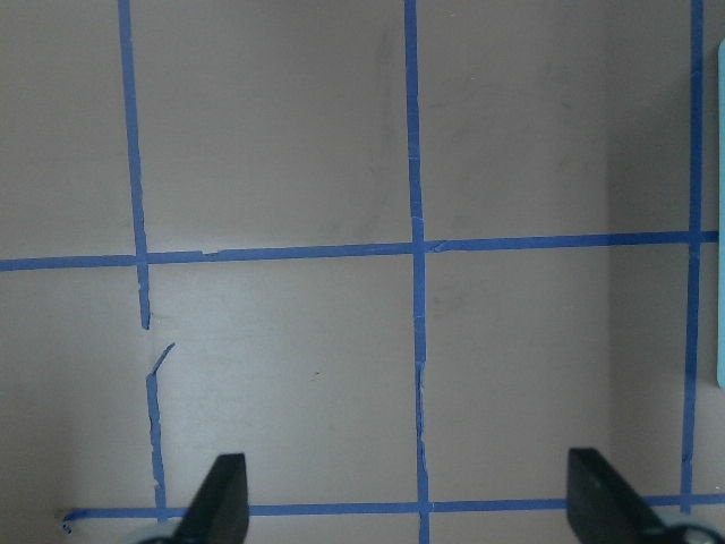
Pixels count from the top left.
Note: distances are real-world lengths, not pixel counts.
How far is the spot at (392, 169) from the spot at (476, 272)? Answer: 0.117 metres
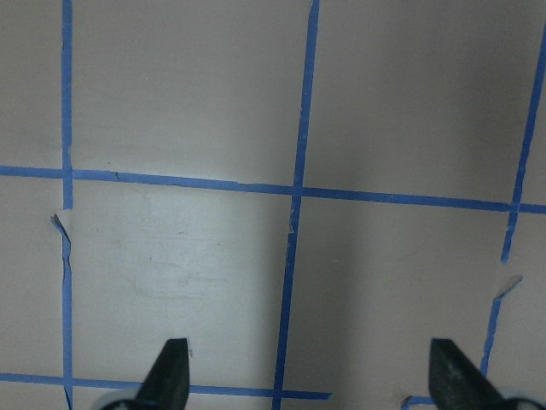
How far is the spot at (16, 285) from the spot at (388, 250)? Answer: 0.411 metres
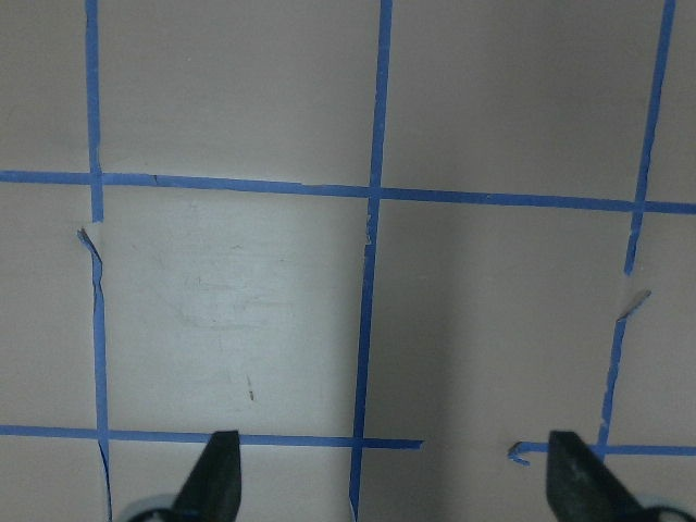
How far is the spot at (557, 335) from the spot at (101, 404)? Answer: 0.433 metres
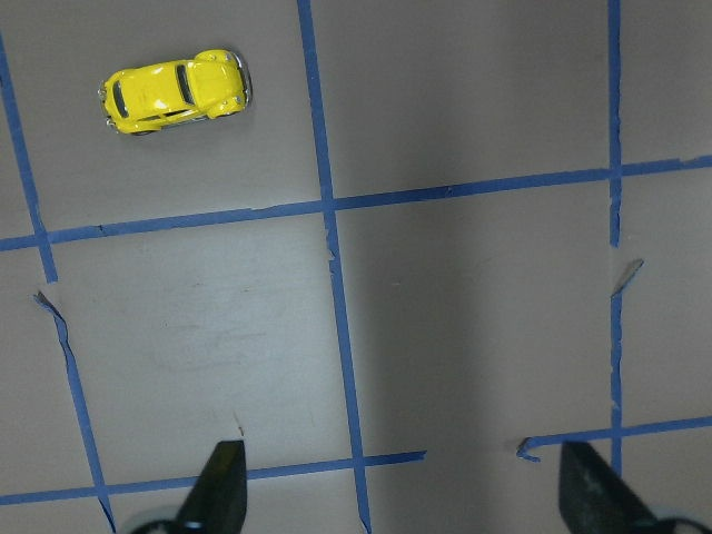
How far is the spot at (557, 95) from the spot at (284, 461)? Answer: 0.399 metres
